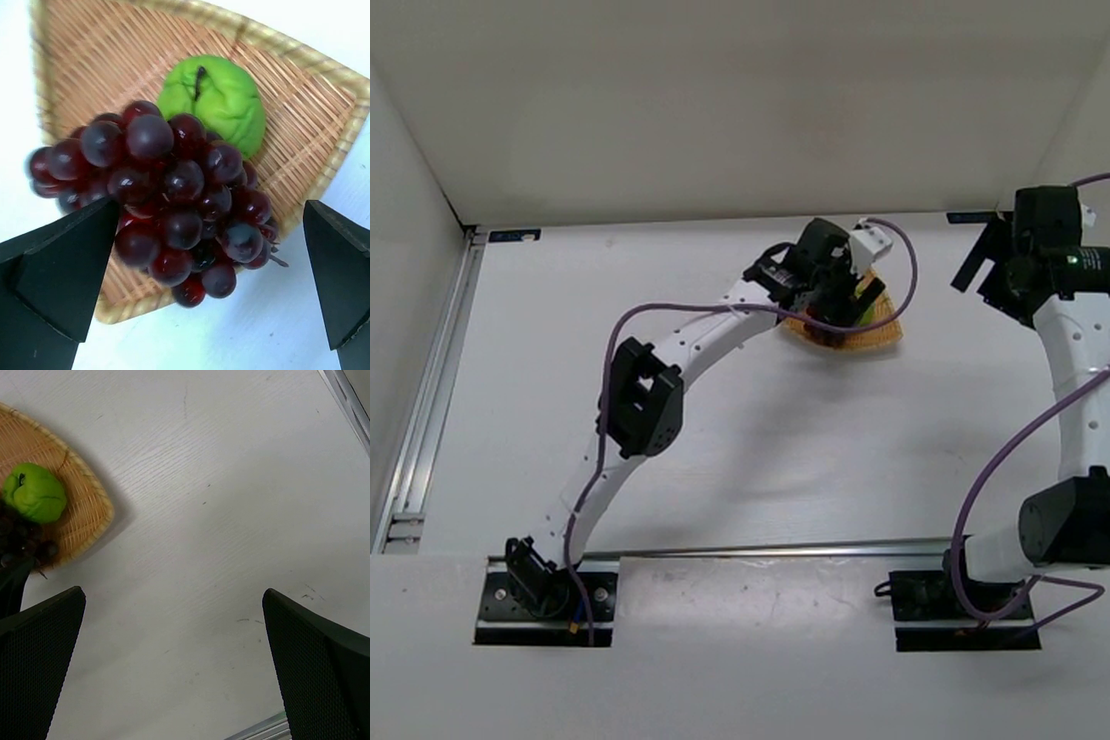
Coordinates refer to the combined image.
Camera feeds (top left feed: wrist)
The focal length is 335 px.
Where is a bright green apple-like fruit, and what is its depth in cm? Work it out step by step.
Pixel: (214, 102)
Endpoints: (168, 75), (265, 123)
Apparent size = sqrt((265 - 168)**2 + (123 - 75)**2) = 108 px
Actual size ~ 6.4 cm
Distance = focal length * actual size / apparent size = 335 * 6.4 / 108 = 19.9 cm
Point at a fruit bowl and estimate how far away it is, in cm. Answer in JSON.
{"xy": [330, 89], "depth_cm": 21.7}
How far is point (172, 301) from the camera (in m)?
0.221
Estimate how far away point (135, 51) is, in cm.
23.5
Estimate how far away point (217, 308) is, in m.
0.249
